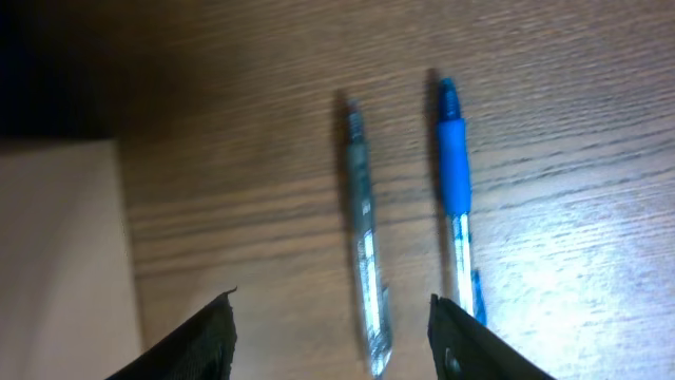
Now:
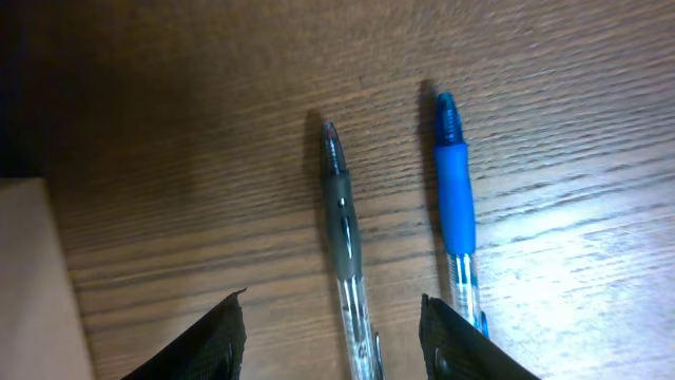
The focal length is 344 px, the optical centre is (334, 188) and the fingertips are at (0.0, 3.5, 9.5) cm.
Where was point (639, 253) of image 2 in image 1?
[610, 222]
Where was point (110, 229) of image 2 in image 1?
[165, 187]
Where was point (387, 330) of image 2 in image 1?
[394, 285]
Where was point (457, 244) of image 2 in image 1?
[455, 209]
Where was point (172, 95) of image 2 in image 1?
[224, 76]
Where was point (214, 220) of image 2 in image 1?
[252, 181]
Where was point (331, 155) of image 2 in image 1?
[353, 130]
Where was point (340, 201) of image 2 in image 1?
[358, 168]
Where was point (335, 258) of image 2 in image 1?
[352, 219]
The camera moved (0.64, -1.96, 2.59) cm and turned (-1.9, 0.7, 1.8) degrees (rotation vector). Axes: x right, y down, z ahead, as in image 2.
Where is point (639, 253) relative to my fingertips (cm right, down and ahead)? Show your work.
Match in image 1: (610, 222)
Lens distortion: small
Without the rotation = (610, 222) rotated by (1.9, -0.7, -1.8) degrees = (603, 202)
Parallax in y = 202 - 253 = -51 px
Pixels from centre = 202 - 188 = 14 px
Depth = (focal length * move down - pixels from centre * move ahead) / parallax = (344 * (-1.96) - 14 * 2.59) / (-51) = (-674.24 - 36.26) / (-51) = -710.5 / (-51) = 13.9 cm
Right of the camera ≈ 12.5 cm
Down from the camera ≈ 2.7 cm
From the fingertips = (right, down, depth) - fingertips = (12.5, 2.7, 13.9) - (0.0, 3.5, 9.5) = (12.5, -0.8, 4.4) cm
Would the fingertips close on that exact spot? no
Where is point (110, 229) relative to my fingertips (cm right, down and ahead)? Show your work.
Match in image 1: (165, 187)
Lens distortion: small
Without the rotation = (165, 187) rotated by (1.9, -0.7, -1.8) degrees = (160, 181)
Parallax in x = 160 - 110 = 50 px
Pixels from centre = 160 - 334 = -174 px
Depth = (focal length * move right - pixels from centre * move ahead) / parallax = (344 * 0.64 - (-174) * 2.59) / 50 = (220.16 - (-450.66)) / 50 = 670.82 / 50 = 13.4 cm
Right of the camera = (x - centre x) * depth / focal length = (110 - 334) * 13.4 / 344 = -8.7 cm
Down from the camera = (y - centre y) * depth / focal length = (229 - 188) * 13.4 / 344 = 1.6 cm
From the fingertips = (right, down, depth) - fingertips = (-8.7, 1.6, 13.4) - (0.0, 3.5, 9.5) = (-8.7, -1.9, 3.9) cm
Would the fingertips close on that exact spot? no
